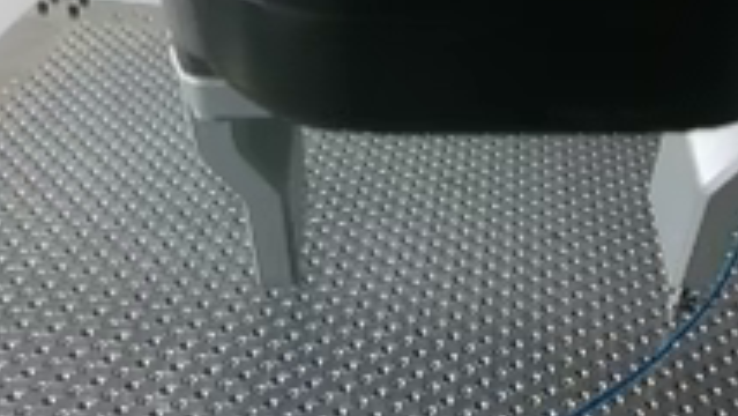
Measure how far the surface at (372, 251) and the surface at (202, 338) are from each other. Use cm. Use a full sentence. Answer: distance from the surface at (372, 251) to the surface at (202, 338) is roughly 14.4cm
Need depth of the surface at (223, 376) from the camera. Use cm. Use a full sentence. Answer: Seen from the camera, the surface at (223, 376) lies at a depth of 61.4cm.
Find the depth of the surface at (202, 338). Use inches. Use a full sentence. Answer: The distance from the camera to the surface at (202, 338) is 25.3in.
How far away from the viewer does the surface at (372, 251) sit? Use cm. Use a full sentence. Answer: The surface at (372, 251) sits 73.0cm from the camera.
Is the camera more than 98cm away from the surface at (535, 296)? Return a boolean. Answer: False
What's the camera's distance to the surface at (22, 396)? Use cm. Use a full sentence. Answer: From the lens, the surface at (22, 396) is about 59.2cm away.
